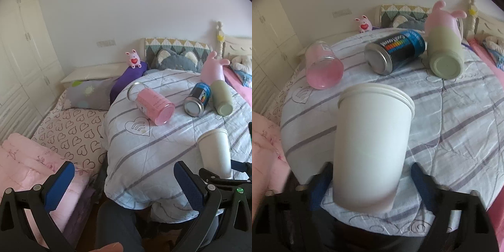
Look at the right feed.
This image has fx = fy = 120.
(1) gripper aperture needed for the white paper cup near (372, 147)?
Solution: 5.7 centimeters
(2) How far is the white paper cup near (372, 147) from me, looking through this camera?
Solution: 7.9 centimeters
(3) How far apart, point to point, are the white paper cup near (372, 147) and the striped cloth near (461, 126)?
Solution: 12.3 centimeters
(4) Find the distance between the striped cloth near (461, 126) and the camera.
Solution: 12.1 centimeters
